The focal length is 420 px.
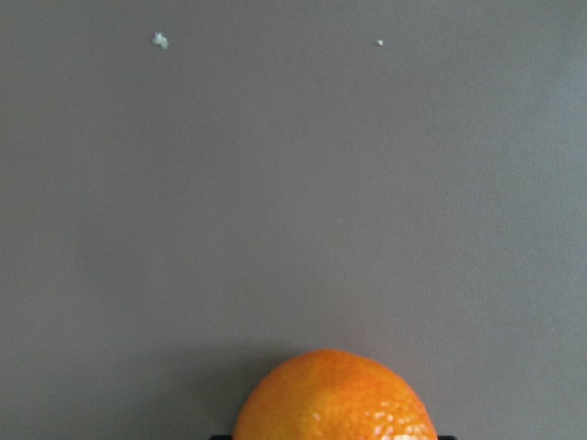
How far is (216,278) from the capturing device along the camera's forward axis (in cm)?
16.7

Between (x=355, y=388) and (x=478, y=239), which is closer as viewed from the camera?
(x=355, y=388)

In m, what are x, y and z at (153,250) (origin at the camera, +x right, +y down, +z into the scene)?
(-0.056, 0.013, 0.167)

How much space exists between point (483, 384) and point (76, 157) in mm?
184

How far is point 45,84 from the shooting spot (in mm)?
165

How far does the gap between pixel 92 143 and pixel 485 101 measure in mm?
153

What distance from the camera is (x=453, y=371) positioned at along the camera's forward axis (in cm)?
16.8

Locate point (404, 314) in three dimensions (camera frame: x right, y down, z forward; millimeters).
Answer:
(43, 38, 167)

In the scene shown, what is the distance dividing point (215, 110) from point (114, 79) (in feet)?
0.134

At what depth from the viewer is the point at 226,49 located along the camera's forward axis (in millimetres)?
163

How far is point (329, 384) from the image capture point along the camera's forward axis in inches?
5.03

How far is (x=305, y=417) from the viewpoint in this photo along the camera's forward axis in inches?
4.76

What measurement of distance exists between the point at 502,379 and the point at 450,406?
2.3cm

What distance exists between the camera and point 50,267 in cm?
16.8

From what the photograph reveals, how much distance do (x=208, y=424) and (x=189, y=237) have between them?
76 mm

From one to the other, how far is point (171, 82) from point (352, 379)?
12.6cm

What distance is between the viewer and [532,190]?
0.164 m

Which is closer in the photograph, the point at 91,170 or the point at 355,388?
the point at 355,388

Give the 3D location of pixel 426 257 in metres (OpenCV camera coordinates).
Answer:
(0.051, 0.015, 0.166)

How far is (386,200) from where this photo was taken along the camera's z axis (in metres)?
0.165
